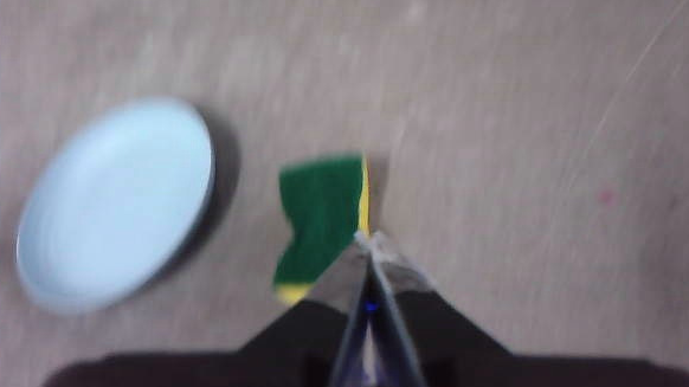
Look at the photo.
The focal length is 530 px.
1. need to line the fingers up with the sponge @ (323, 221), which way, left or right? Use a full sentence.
To grasp the sponge @ (323, 221), the jaws have to slide left.
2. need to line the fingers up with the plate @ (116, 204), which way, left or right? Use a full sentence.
To grasp the plate @ (116, 204), the jaws have to slide left.
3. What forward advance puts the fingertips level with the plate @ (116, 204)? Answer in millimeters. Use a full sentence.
The along-axis distance from the fingertips to the plate @ (116, 204) works out to 320 millimetres.
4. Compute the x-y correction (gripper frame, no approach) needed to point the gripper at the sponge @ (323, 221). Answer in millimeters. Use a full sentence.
The gripper should go 32 millimetres to the left and 109 millimetres down.
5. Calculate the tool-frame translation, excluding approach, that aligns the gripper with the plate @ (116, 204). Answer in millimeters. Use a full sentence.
It's 229 millimetres to the left and 151 millimetres down in the gripper's frame.
